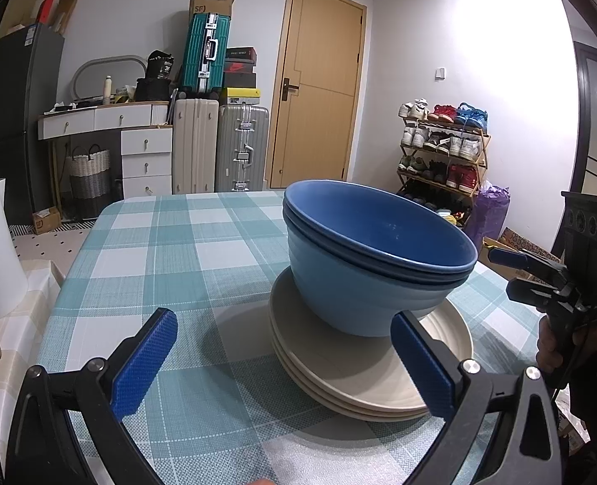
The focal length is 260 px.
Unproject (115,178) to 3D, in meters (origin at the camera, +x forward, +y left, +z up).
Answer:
(1.828, 1.641, 0.572)

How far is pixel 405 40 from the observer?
2262 millimetres

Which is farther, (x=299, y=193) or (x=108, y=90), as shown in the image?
(x=108, y=90)

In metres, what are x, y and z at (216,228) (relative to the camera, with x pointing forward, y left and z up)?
(0.514, 0.171, 0.028)

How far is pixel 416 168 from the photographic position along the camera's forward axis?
2111 mm

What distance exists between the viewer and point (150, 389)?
17.8cm

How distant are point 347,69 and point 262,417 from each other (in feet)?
12.179

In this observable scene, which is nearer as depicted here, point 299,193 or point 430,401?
point 430,401

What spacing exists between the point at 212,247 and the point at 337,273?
1.061 ft

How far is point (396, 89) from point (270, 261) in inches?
125.01

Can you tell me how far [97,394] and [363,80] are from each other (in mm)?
3908

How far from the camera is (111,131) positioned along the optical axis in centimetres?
177.0

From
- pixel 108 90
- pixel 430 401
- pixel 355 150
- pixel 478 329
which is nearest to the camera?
pixel 430 401

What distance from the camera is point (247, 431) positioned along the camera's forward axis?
0.166 metres

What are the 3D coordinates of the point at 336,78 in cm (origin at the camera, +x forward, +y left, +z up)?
(283.6, -53.4, 213.5)

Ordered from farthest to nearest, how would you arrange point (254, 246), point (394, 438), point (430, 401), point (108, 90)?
1. point (108, 90)
2. point (254, 246)
3. point (394, 438)
4. point (430, 401)

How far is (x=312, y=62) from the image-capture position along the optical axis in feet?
8.504

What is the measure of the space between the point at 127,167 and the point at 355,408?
2.192 m

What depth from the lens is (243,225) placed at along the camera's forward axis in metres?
0.549

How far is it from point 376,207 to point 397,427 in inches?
10.26

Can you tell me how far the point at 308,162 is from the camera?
3179 millimetres

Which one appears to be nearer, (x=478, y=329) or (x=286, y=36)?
(x=478, y=329)

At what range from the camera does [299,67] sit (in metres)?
2.554
